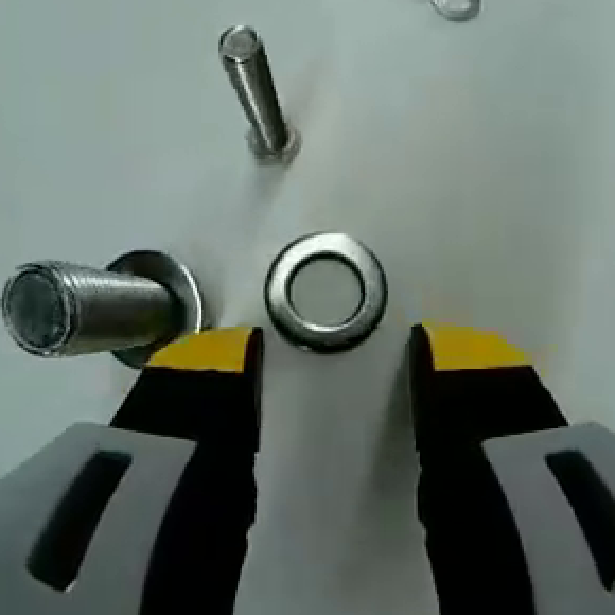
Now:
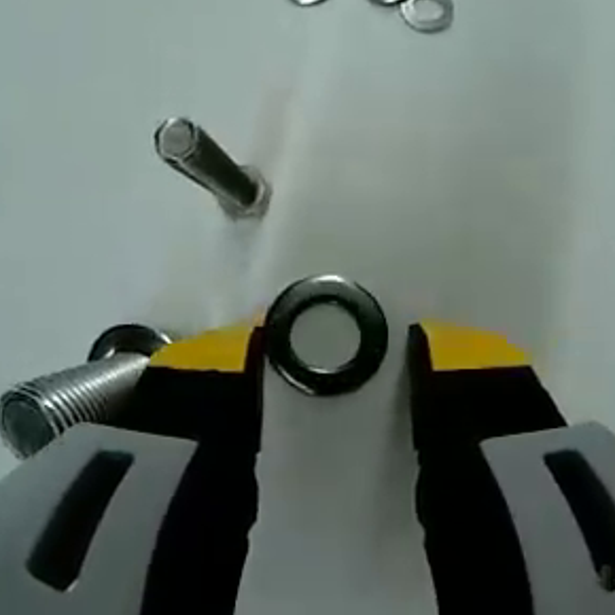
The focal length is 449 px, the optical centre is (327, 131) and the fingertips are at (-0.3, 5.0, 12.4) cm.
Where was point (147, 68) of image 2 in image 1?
[192, 27]
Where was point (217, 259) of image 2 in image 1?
[239, 203]
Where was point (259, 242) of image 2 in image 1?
[281, 194]
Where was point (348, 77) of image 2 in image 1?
[380, 52]
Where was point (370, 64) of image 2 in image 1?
[400, 45]
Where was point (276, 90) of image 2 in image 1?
[314, 59]
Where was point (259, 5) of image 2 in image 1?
out of view
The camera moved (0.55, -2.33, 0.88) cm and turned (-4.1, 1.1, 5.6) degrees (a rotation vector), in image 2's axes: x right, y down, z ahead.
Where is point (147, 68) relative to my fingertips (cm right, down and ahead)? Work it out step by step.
In image 1: (192, 27)
Lens distortion: large, but it has little effect on this depth
Corrected for the turn = (192, 27) rotated by (4.1, -1.1, -5.6) degrees = (169, 6)
Parallax in y = 6 − 68 = -62 px
Pixels from centre = 6 − 131 = -125 px
Depth = (focal length × move down − pixels from centre × move ahead) / parallax = (449 × (-2.33) − (-125) × 0.88) / (-62) = (-1046.17 − (-110)) / (-62) = -936.17 / (-62) = 15.1 cm
Right of the camera ≈ -6.5 cm
Down from the camera ≈ -2.2 cm
Offset = (right, down, depth) − fingertips = (-6.5, -2.2, 15.1) − (-0.3, 5.0, 12.4) = (-6.2, -7.2, 2.7) cm
If I closed now, would that point be between the fingertips? no
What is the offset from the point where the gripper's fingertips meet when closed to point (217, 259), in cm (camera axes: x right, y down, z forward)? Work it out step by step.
In image 1: (239, 203)
Lens distortion: small
Corrected for the turn = (239, 203) rotated by (4.1, -1.1, -5.6) degrees = (237, 179)
Parallax in y = 179 − 259 = -80 px
Pixels from centre = 179 − 131 = 48 px
Depth = (focal length × move down − pixels from centre × move ahead) / parallax = (449 × (-2.33) − 48 × 0.88) / (-80) = (-1046.17 − 42.24) / (-80) = -1088.41 / (-80) = 13.6 cm
Right of the camera ≈ -3.5 cm
Down from the camera ≈ 4.1 cm
Offset = (right, down, depth) − fingertips = (-3.5, 4.1, 13.6) − (-0.3, 5.0, 12.4) = (-3.2, -0.9, 1.2) cm
If I closed now, would that point be between the fingertips? maybe
